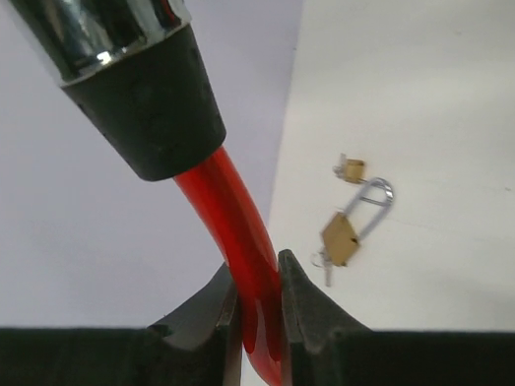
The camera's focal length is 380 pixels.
can u tell if the chrome cylinder at (86,16) is left or right of gripper

left

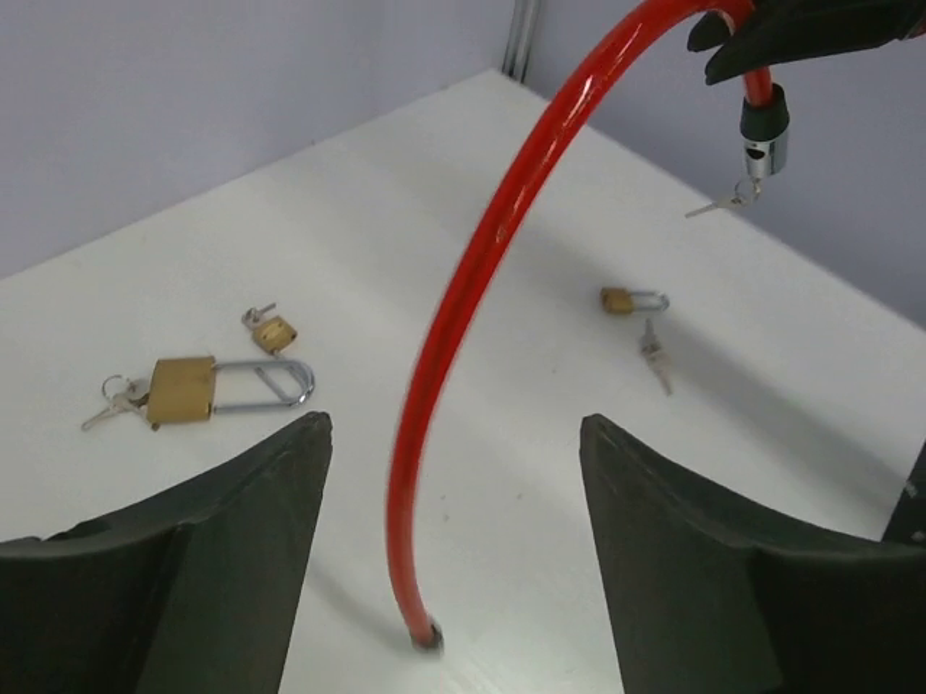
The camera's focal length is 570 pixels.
can u tell if the key at (651,347) is left or right of gripper

right

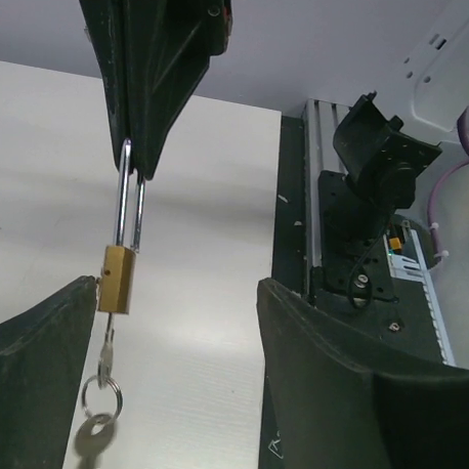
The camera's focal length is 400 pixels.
can u tell if the brass padlock at (119,258) is left or right of gripper

left

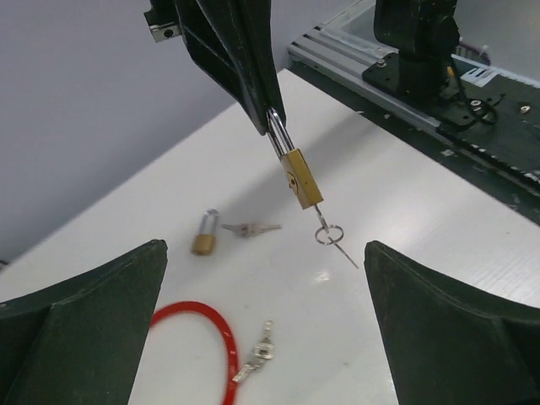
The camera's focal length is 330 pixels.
can u tell if the padlock at (203,245) is left or right of gripper

left

